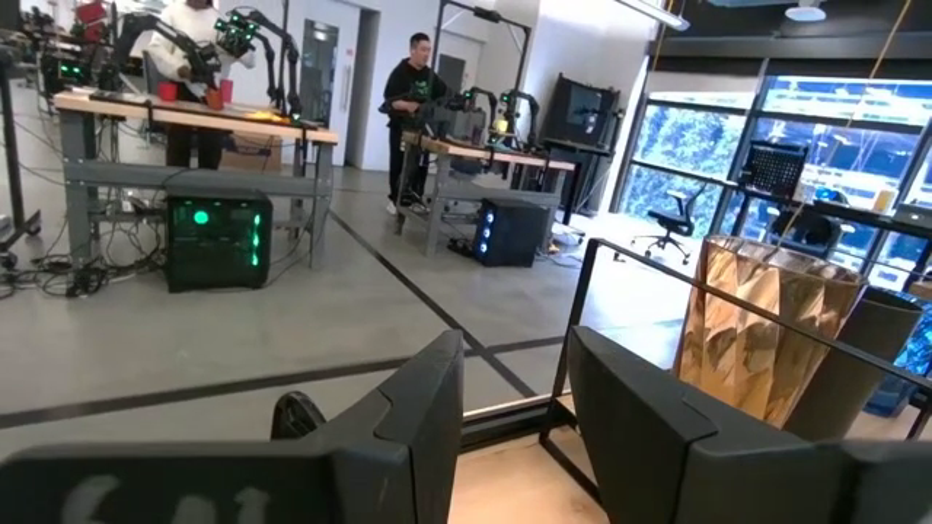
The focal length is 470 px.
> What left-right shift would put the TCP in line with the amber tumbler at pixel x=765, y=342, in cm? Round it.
Estimate: 15 centimeters right.
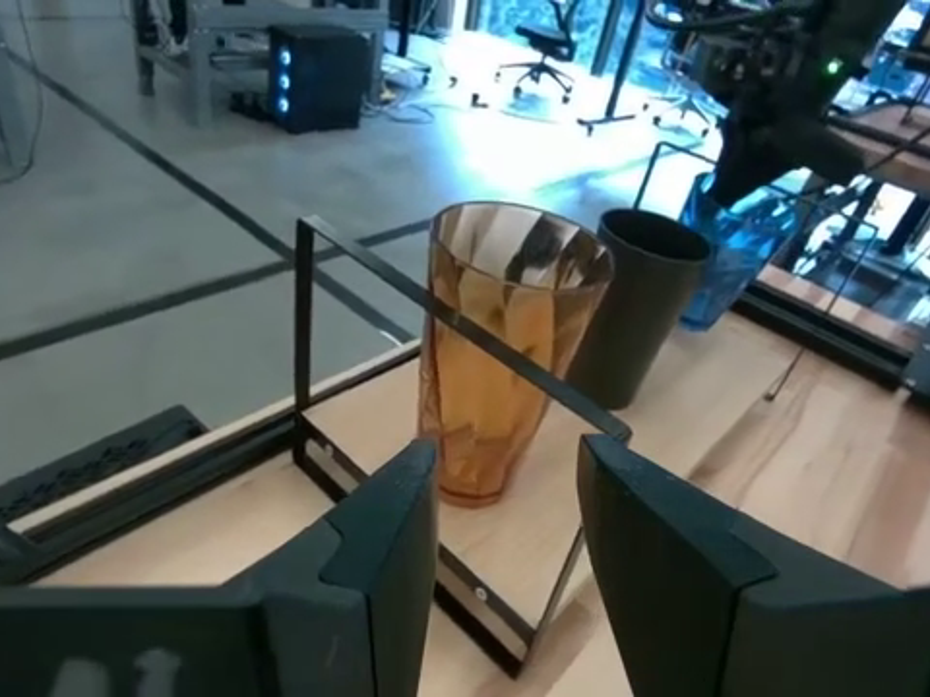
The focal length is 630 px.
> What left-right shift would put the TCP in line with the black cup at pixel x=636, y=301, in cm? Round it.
Estimate: 11 centimeters right.
